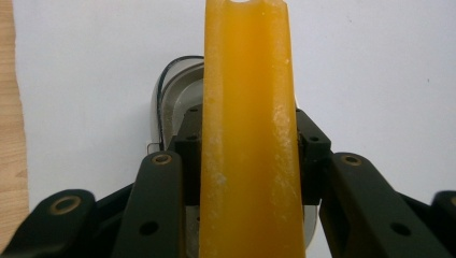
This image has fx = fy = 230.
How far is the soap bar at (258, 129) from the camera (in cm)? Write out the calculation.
True size ≈ 3.1 cm
Edges: (202, 129), (296, 129)
Apparent size = 296 − 202 = 94 px
Distance from the camera = focal length × true size ÷ apparent size = 230 × 3.1 ÷ 94 = 7.6 cm
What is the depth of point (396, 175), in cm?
20.7
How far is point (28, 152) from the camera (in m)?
0.155
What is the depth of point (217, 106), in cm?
7.8
